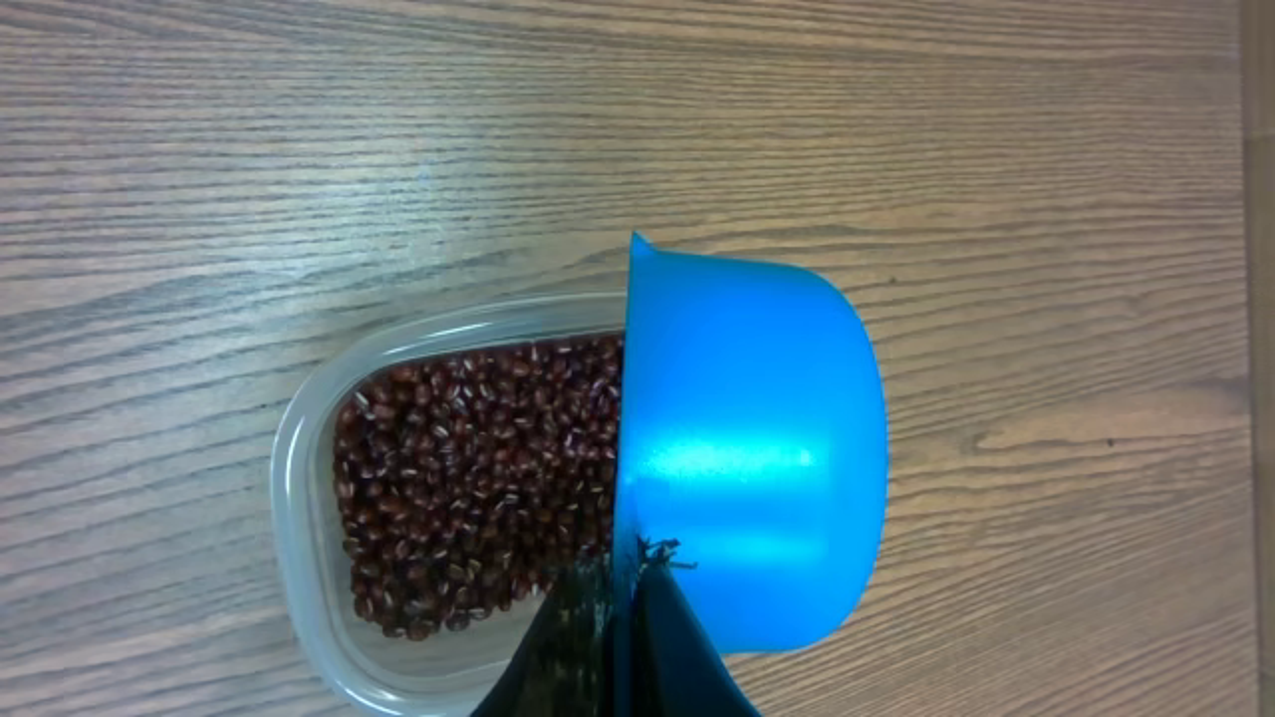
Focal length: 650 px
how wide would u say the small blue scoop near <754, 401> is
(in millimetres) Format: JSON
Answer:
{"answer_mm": 45}
